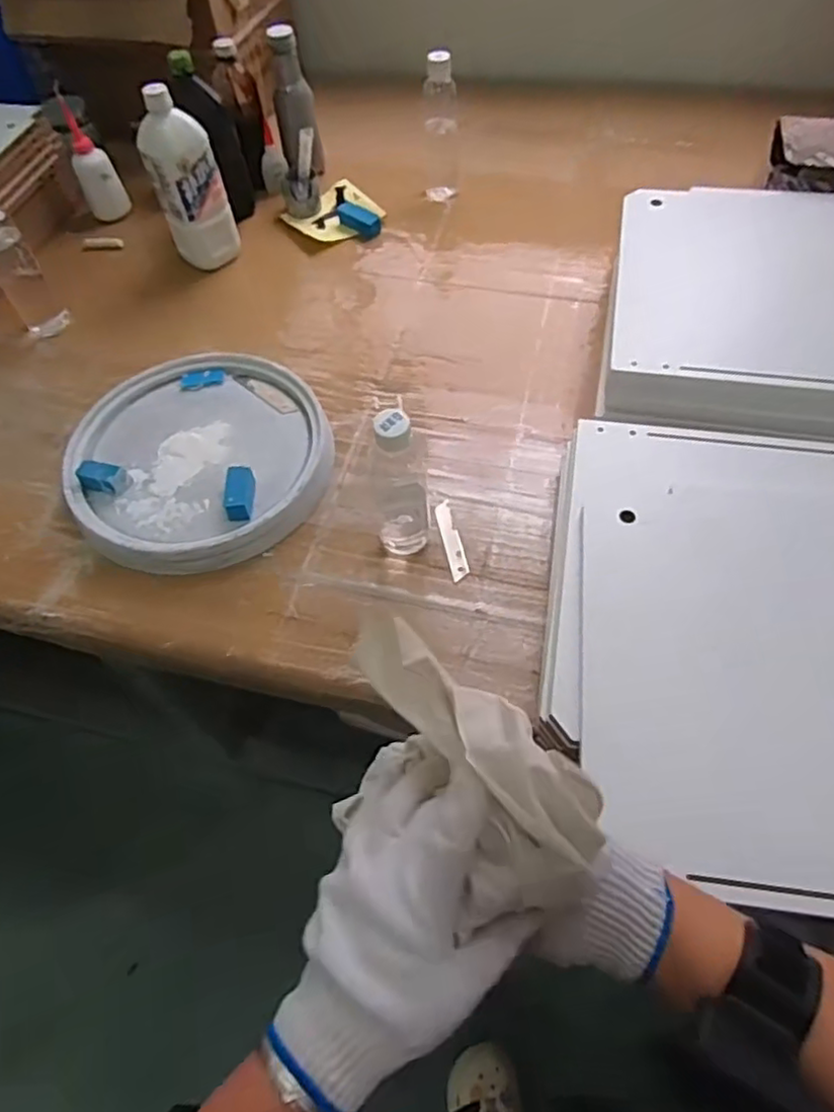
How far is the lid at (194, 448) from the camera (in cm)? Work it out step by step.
Opposite edges: (62, 464), (334, 464)
Actual size ≈ 31.3 cm
Apparent size = 334 − 62 = 272 px
Focal length ≈ 660 px
Distance from the camera = focal length × actual size ÷ apparent size = 660 × 31.3 ÷ 272 = 75.9 cm
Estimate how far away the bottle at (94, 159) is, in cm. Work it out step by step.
Opposite edges: (54, 88), (120, 220)
Actual size ≈ 22.8 cm
Apparent size = √((120 − 54)² + (220 − 88)²) = 148 px
Distance from the camera = focal length × actual size ÷ apparent size = 660 × 22.8 ÷ 148 = 101.7 cm
